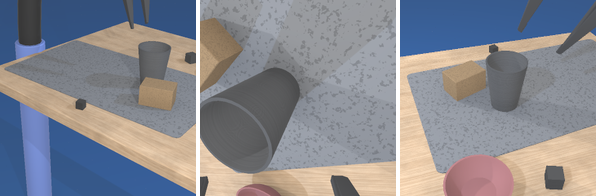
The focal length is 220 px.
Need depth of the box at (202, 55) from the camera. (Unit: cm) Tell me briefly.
That's 21.8 centimeters.
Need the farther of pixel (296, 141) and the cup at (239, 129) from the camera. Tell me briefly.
Pixel (296, 141).
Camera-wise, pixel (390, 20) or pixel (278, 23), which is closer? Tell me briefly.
That's pixel (390, 20).
